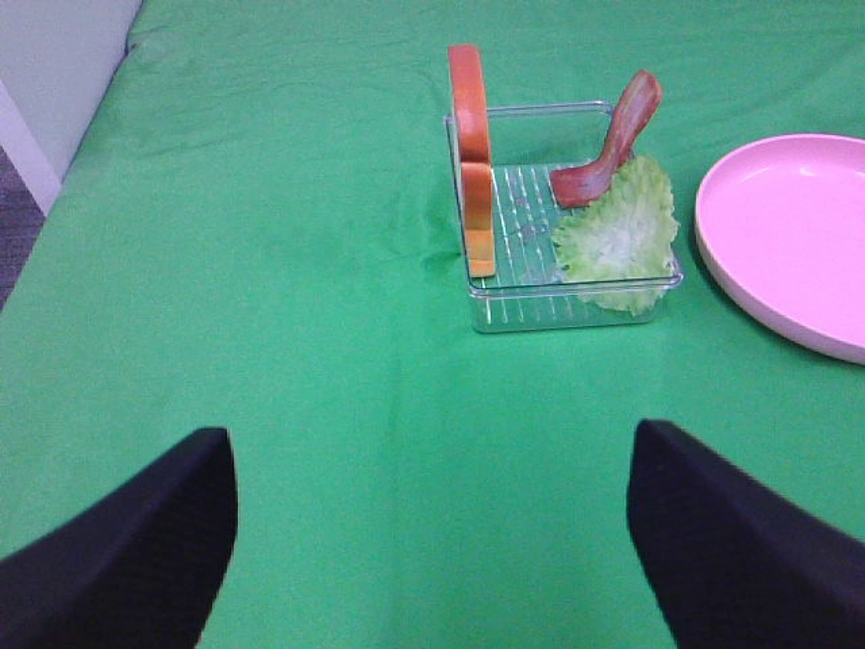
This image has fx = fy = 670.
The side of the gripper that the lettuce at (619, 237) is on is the right.
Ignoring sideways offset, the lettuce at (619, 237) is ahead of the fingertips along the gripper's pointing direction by 14 inches.
